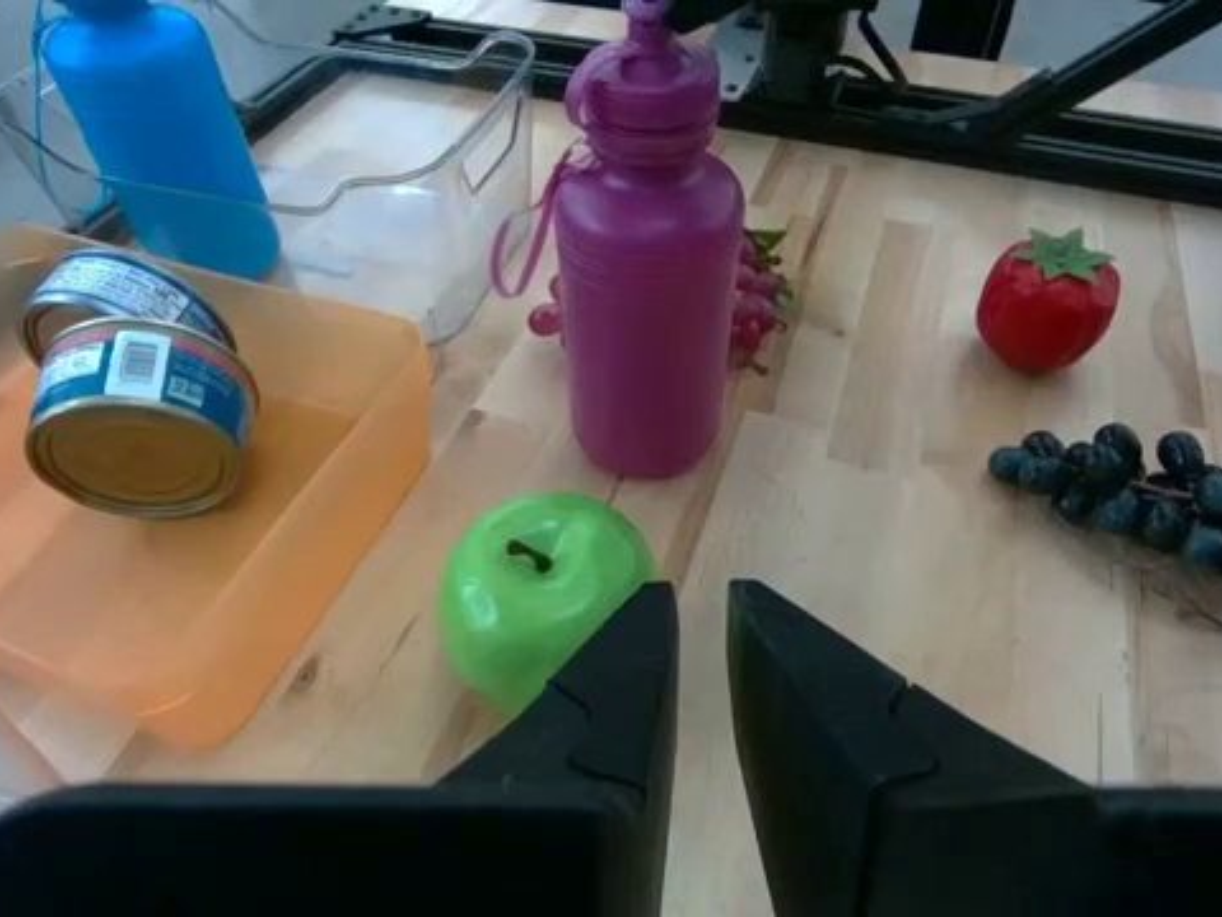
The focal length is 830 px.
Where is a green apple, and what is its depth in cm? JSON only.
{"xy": [553, 556], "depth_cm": 28.0}
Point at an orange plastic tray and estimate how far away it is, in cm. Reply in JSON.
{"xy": [151, 615], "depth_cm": 34.0}
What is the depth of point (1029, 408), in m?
0.423
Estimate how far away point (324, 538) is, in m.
0.323
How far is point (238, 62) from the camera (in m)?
0.655
